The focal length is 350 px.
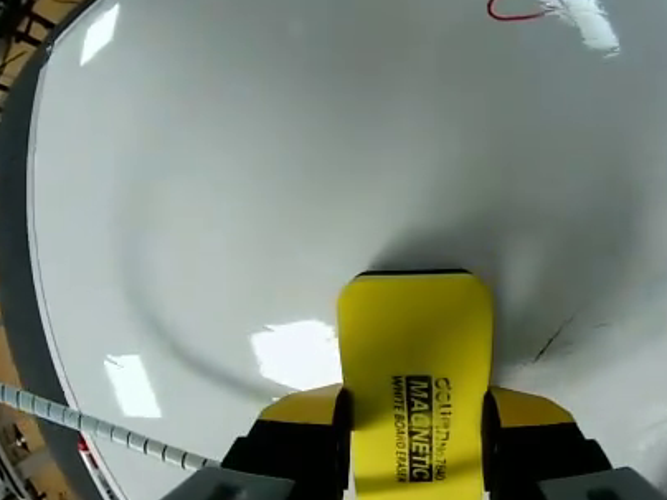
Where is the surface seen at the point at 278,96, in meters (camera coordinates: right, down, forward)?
(-0.028, -0.069, 0.148)

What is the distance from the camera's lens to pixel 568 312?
119 mm

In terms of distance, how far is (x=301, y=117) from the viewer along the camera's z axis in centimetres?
14.5

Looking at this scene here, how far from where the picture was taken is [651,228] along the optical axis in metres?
0.106

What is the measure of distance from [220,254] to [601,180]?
17.4 centimetres

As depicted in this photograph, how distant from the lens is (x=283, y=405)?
90 millimetres

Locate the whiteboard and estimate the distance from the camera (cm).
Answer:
[294, 134], 14.6 cm

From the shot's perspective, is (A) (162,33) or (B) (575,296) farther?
(A) (162,33)

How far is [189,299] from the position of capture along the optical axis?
0.540ft

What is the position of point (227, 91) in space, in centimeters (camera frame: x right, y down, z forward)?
(-5.6, -7.6, 15.5)

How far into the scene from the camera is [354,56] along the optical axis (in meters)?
0.138

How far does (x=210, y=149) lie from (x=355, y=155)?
0.073 metres

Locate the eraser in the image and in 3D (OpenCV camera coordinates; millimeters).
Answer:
(411, 383), at (22, 40, 95)

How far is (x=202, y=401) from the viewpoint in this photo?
0.168 m

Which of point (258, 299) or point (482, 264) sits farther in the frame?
point (258, 299)

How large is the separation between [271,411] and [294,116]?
4.62 inches

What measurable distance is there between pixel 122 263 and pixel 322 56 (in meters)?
0.154

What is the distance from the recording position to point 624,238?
111 mm
